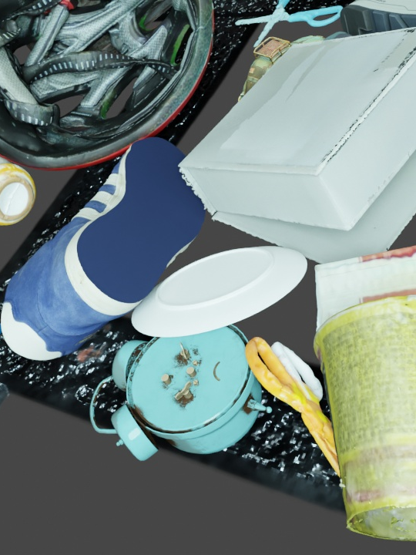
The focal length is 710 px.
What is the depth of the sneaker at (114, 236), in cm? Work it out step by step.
Opposite edges: (184, 155), (10, 348)
True size across the line of sight ≈ 21.4 cm
Size in pixels = √((184 - 10)² + (348 - 155)²) = 260 px
Distance = focal length × true size / size in pixels = 710 × 21.4 / 260 = 58.4 cm
